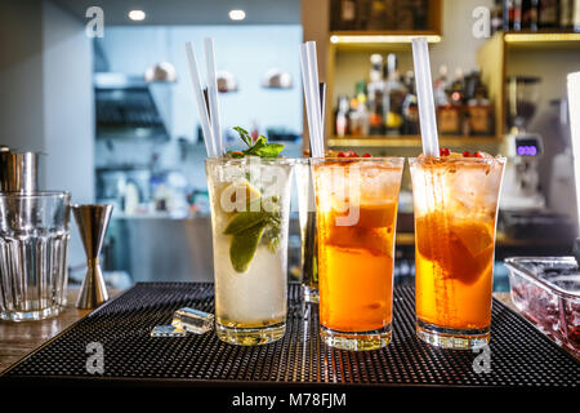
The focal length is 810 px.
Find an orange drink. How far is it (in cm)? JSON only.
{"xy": [454, 247], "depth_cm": 63.5}
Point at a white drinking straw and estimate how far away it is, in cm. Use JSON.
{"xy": [425, 97], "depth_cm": 64.4}
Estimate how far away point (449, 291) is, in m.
0.64
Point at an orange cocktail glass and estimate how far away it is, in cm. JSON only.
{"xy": [356, 248], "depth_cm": 63.3}
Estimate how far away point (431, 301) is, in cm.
64.2
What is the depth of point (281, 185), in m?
0.65
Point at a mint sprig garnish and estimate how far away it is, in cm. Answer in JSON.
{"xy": [257, 146], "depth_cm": 65.7}
